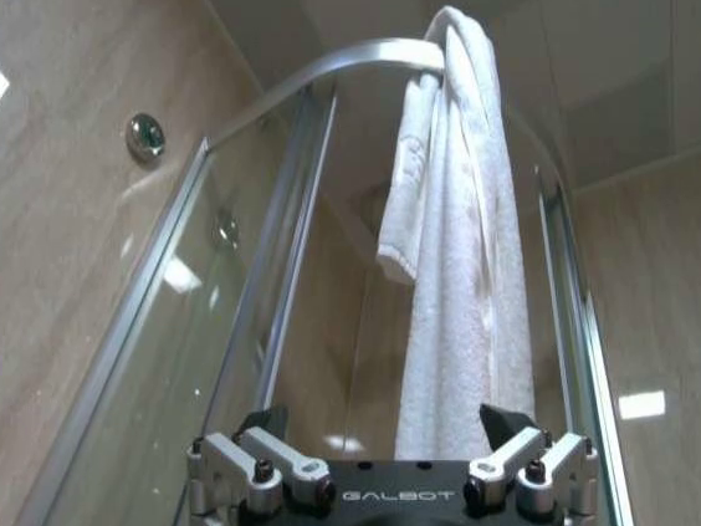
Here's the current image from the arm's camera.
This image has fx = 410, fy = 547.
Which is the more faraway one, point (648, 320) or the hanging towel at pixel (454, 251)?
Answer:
That's point (648, 320).
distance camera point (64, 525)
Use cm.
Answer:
The camera is 68.9cm from point (64, 525).
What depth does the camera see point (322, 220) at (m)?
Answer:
That's 1.622m.
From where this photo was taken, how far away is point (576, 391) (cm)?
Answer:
72.6cm from the camera.
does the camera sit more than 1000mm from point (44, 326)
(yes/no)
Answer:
No.
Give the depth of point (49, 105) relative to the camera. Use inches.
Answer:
Roughly 33.6in from the viewpoint.
